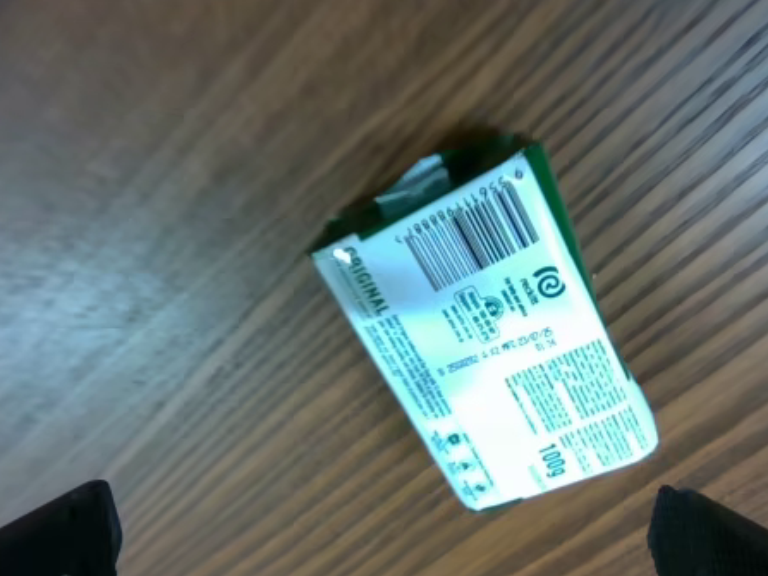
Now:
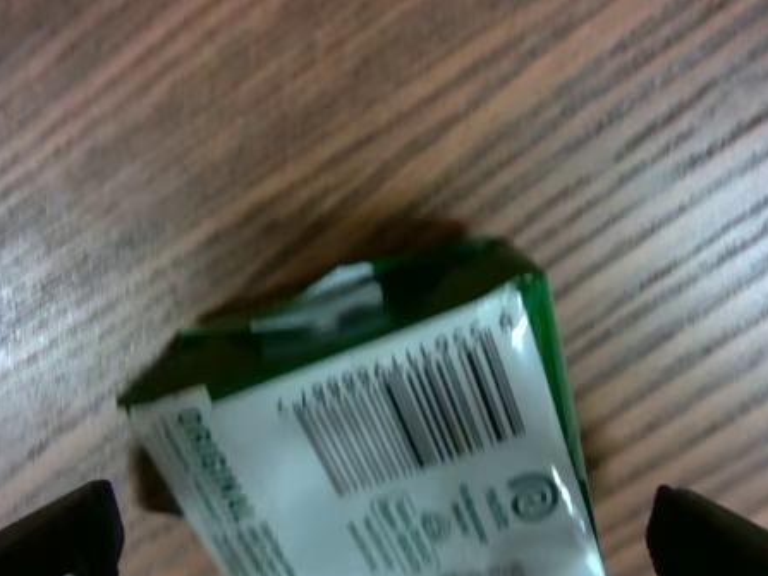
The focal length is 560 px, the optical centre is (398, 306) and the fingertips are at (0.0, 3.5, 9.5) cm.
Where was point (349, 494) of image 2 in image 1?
[441, 289]
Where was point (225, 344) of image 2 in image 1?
[360, 214]
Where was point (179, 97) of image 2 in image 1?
[314, 77]
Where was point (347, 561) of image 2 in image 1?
[445, 336]
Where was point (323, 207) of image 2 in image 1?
[407, 130]
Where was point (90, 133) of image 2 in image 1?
[265, 107]
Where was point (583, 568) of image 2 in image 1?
[590, 329]
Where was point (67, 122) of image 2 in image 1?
[251, 103]
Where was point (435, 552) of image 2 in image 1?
[496, 325]
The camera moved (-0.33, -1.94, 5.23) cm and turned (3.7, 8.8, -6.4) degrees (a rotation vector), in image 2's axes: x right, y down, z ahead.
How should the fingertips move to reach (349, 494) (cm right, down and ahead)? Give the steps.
Same point in image 1: (441, 289)
Lens distortion: small
Corrected for the turn = (441, 289) rotated by (-3.7, -8.8, 6.4) degrees = (355, 325)
Parallax in y = 325 − 494 = -169 px
Pixels from centre = 325 − 306 = 19 px
Depth = (focal length × move down − pixels from centre × move ahead) ÷ parallax = (560 × (-1.94) − 19 × 5.23) ÷ (-169) = (-1086.4 − 99.37) ÷ (-169) = -1185.77 ÷ (-169) = 7.0 cm
Right of the camera = (x − centre x) × depth ÷ focal length = (349 − 398) × 7.0 ÷ 560 = -0.6 cm
Down from the camera = (y − centre y) × depth ÷ focal length = (494 − 306) × 7.0 ÷ 560 = 2.4 cm
Offset = (right, down, depth) − fingertips = (-0.6, 2.4, 7.0) − (0.0, 3.5, 9.5) = (-0.6, -1.1, -2.5) cm
Is that point where the fingertips would close? no
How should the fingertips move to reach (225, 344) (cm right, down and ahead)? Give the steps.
Same point in image 1: (360, 214)
Lens distortion: small
Corrected for the turn = (360, 214) rotated by (-3.7, -8.8, 6.4) degrees = (282, 241)
Parallax in y = 241 − 344 = -103 px
Pixels from centre = 241 − 306 = -65 px
Depth = (focal length × move down − pixels from centre × move ahead) ÷ parallax = (560 × (-1.94) − (-65) × 5.23) ÷ (-103) = (-1086.4 − (-339.95)) ÷ (-103) = -746.45 ÷ (-103) = 7.2 cm
Right of the camera = (x − centre x) × depth ÷ focal length = (225 − 398) × 7.2 ÷ 560 = -2.2 cm
Down from the camera = (y − centre y) × depth ÷ focal length = (344 − 306) × 7.2 ÷ 560 = 0.5 cm
Offset = (right, down, depth) − fingertips = (-2.2, 0.5, 7.2) − (0.0, 3.5, 9.5) = (-2.2, -3.0, -2.3) cm
Is that point where the fingertips would close? no
